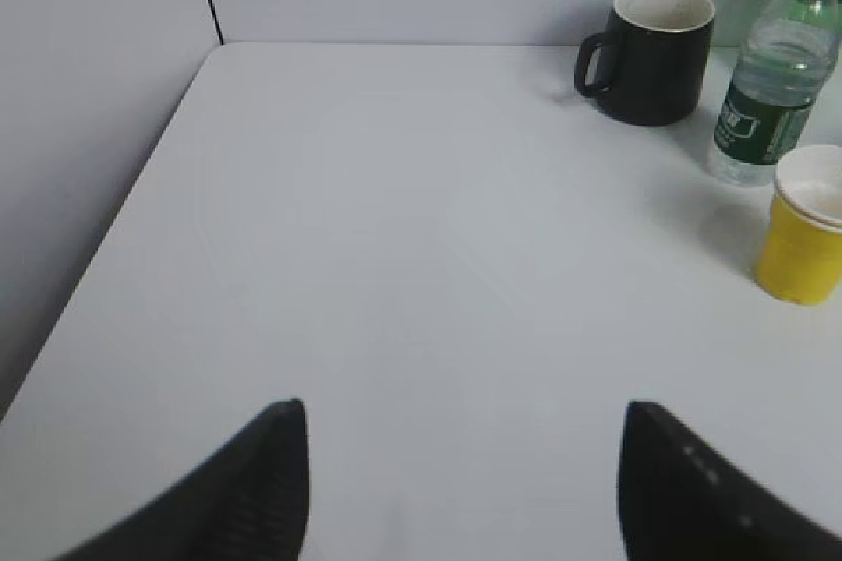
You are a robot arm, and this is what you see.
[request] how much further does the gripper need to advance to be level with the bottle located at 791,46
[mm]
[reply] 379
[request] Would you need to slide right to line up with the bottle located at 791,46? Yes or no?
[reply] Yes
